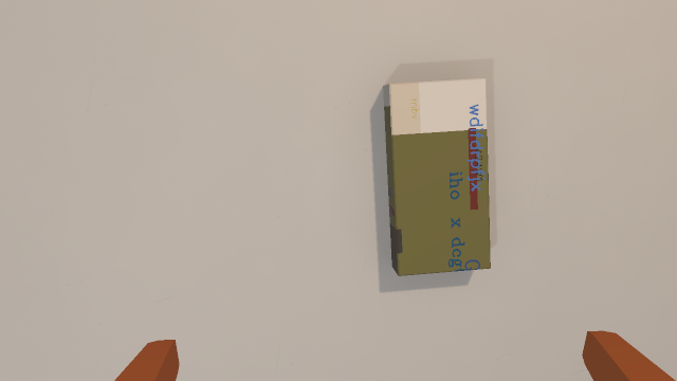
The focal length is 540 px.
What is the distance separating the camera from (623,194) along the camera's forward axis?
1.182 ft

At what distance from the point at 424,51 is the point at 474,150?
2.75 inches

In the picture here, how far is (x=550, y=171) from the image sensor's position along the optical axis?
1.163 feet

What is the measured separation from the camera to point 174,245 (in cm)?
34.2

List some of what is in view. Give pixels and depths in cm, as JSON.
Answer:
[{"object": "box", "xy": [438, 176], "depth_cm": 32.5}]

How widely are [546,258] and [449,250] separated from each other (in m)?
0.078

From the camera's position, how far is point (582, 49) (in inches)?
13.59

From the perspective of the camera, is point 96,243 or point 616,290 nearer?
point 96,243

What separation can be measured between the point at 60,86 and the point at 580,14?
0.322m

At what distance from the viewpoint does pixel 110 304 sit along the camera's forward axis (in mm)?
343

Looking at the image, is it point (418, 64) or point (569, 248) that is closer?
point (418, 64)

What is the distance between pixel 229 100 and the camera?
332 mm

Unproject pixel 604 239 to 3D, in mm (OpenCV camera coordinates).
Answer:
(178, 33, 364)

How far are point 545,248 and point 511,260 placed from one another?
0.95 inches

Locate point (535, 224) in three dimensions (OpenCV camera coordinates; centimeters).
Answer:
(13.0, 2.3, 35.8)

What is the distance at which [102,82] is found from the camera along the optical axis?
32.5 cm

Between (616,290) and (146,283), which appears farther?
(616,290)

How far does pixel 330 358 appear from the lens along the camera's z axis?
360mm
